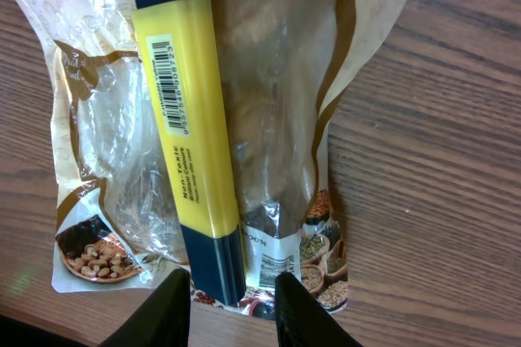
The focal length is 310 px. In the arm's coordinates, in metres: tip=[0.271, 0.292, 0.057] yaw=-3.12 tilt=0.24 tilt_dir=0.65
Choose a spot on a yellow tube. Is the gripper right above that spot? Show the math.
Yellow tube: pixel (173, 23)
Going straight down, the gripper lands at: (248, 230)
Error right in the picture ≈ -0.023 m
Error up in the picture ≈ 0.069 m
Picture right, in the arm's axes = (cos(yaw), sin(yaw)) = (cos(-3.12), sin(-3.12)) = (-1.000, -0.022)
Picture up, in the arm's axes = (-sin(yaw), cos(yaw)) = (0.022, -1.000)
Move = error right · picture right + error up · picture up = -0.023 · (-1.000, -0.022) + 0.069 · (0.022, -1.000) = (0.025, -0.068) m
Target = tip + move = (0.271, 0.292) + (0.025, -0.068) = (0.296, 0.224) m
Distance to move = √(0.025² + (-0.068)²) = 0.072 m
Lined up (within 0.02 m)? 0.072 ≥ 0.02, so no
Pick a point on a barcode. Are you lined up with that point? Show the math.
Barcode: pixel (162, 51)
Going straight down, the gripper lands at: (248, 230)
Error right in the picture ≈ -0.027 m
Error up in the picture ≈ 0.061 m
Picture right, in the arm's axes = (cos(yaw), sin(yaw)) = (cos(-3.12), sin(-3.12)) = (-1.000, -0.022)
Picture up, in the arm's axes = (-sin(yaw), cos(yaw)) = (0.022, -1.000)
Move = error right · picture right + error up · picture up = -0.027 · (-1.000, -0.022) + 0.061 · (0.022, -1.000) = (0.028, -0.060) m
Target = tip + move = (0.271, 0.292) + (0.028, -0.060) = (0.299, 0.232) m
Distance to move = √(0.028² + (-0.060)²) = 0.066 m
Lined up (within 0.02 m)? 0.066 ≥ 0.02, so no
